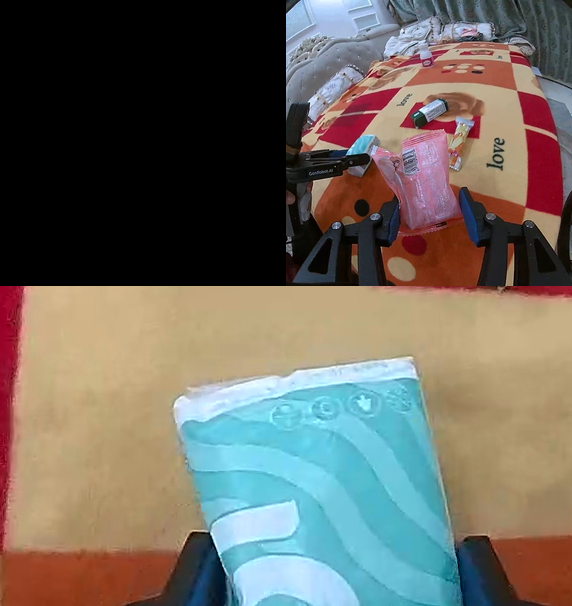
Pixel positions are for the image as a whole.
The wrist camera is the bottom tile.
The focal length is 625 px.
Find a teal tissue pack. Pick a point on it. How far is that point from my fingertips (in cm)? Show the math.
Where the fingertips would meet: at (337, 566), depth ≈ 13.1 cm
Teal tissue pack: at (327, 553), depth ≈ 10.8 cm
Ahead = object depth - fingertip depth = 10.8 - 13.1 = -2.3 cm
Right of the fingertips ≈ -0.2 cm
Down from the fingertips ≈ -0.8 cm
Distance = √(ahead² + right² + down²) = √((-2.3)² + (-0.2)² + (-0.8)²) = 2.4 cm
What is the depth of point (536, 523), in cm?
16.1
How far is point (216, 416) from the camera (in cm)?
11.6
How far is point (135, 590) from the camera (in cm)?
13.4
